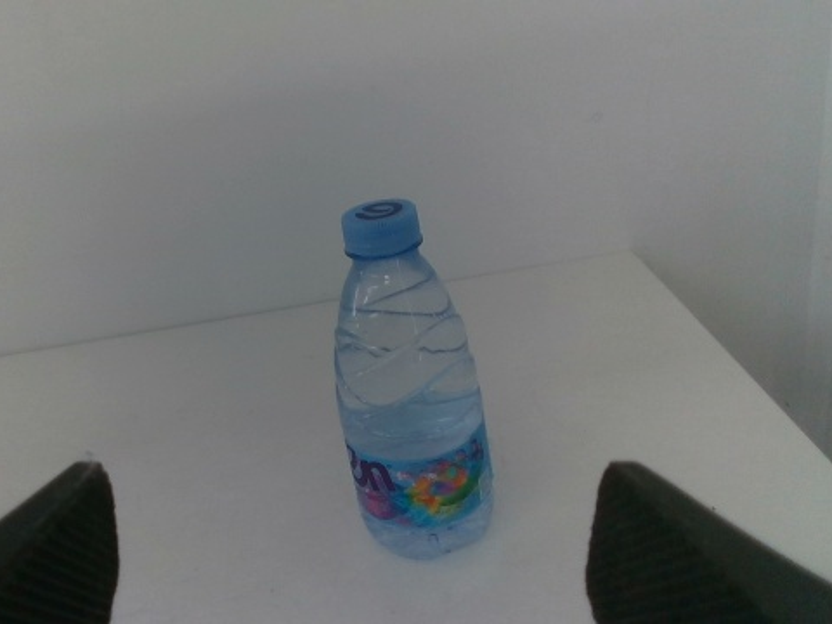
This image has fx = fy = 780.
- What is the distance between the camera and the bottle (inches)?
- 13.1 inches
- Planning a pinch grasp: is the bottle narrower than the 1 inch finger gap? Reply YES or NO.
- NO
